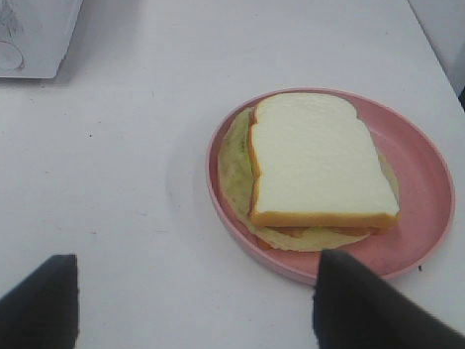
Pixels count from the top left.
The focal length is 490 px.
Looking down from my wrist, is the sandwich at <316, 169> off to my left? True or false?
false
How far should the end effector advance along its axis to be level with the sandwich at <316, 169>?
26.5 cm
